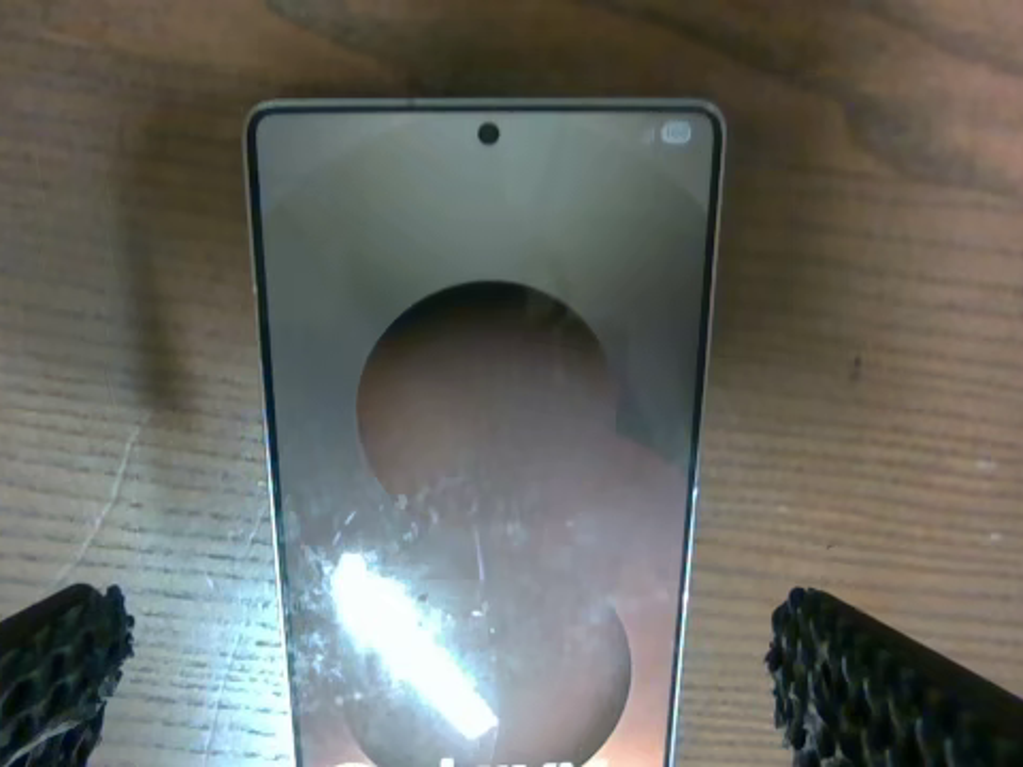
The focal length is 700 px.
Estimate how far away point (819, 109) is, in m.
0.122
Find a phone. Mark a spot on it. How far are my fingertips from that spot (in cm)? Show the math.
Where the fingertips would meet: at (444, 629), depth ≈ 9.5 cm
Phone: at (484, 231), depth ≈ 12.1 cm
Ahead = object depth - fingertip depth = 12.1 - 9.5 = 2.6 cm
Right of the fingertips ≈ 0.7 cm
Down from the fingertips ≈ -6.1 cm
Distance = √(ahead² + right² + down²) = √(2.6² + 0.7² + (-6.1)²) = 6.7 cm
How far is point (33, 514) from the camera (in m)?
0.126
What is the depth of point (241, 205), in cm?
11.7
